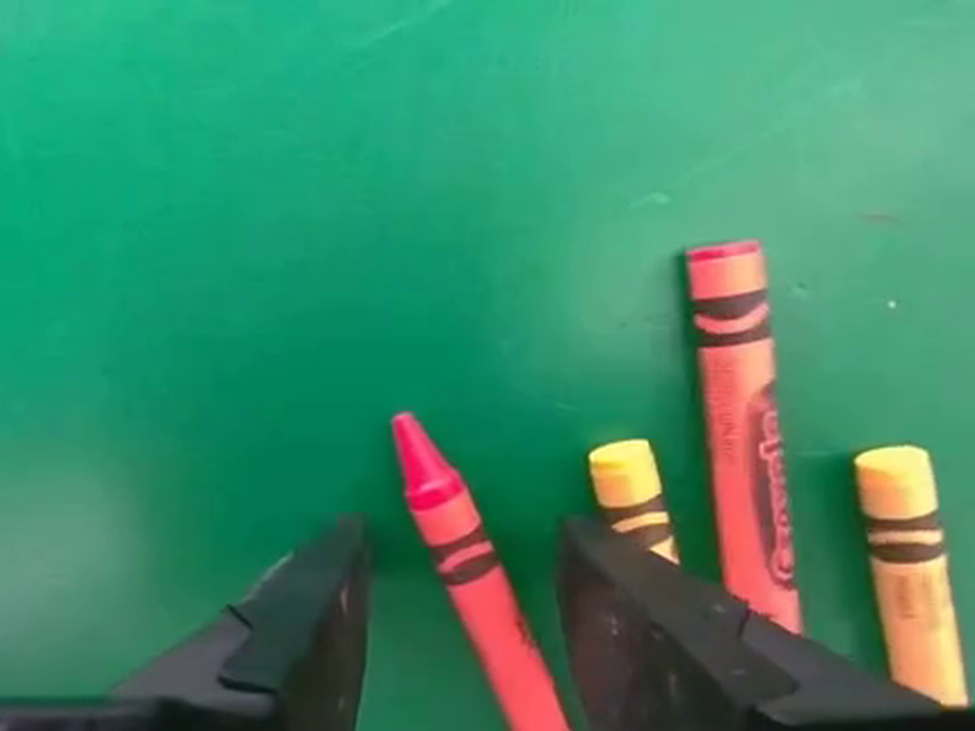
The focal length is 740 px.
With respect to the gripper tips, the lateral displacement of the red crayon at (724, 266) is 1.2 inches right.
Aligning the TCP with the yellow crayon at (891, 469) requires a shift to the right.
